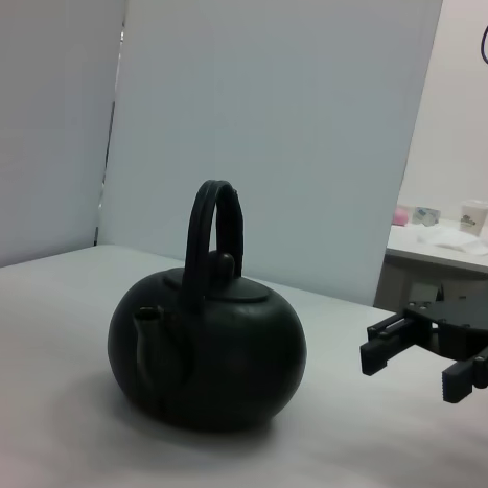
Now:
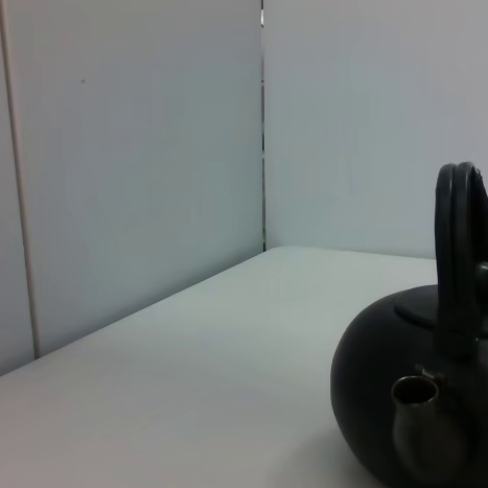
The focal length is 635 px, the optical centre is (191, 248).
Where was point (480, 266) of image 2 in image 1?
[223, 255]
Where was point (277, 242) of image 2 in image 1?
[107, 240]
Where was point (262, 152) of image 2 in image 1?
[106, 159]
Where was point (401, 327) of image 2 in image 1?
[162, 289]
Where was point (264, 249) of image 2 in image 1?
[95, 244]
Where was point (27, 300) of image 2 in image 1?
out of view
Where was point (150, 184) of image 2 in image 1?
out of view
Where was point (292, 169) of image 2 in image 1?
[129, 179]
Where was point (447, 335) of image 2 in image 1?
[187, 294]
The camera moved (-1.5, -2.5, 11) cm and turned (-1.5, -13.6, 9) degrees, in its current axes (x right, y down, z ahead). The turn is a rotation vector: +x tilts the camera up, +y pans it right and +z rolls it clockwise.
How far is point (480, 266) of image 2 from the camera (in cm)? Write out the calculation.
Match in image 1: (223, 255)
Lens distortion: small
Corrected for the turn = (223, 255) rotated by (1.5, 13.6, -9) degrees = (378, 221)
Shift in x = 378 - 480 = -102 px
Pixels from centre = 378 - 191 = 187 px
Depth = (focal length * move right - pixels from centre * move ahead) / shift = (635 * (-1.5) - 187 * 11) / (-102) = (-952.5 - 2057) / (-102) = -3009.5 / (-102) = 29.5 cm
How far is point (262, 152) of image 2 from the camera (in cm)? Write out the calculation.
Match in image 1: (106, 159)
Lens distortion: small
Corrected for the turn = (106, 159) rotated by (1.5, 13.6, -9) degrees = (243, 145)
Shift in x = 243 - 262 = -19 px
Pixels from centre = 243 - 191 = 52 px
Depth = (focal length * move right - pixels from centre * move ahead) / shift = (635 * (-1.5) - 52 * 11) / (-19) = (-952.5 - 572) / (-19) = -1524.5 / (-19) = 80.2 cm
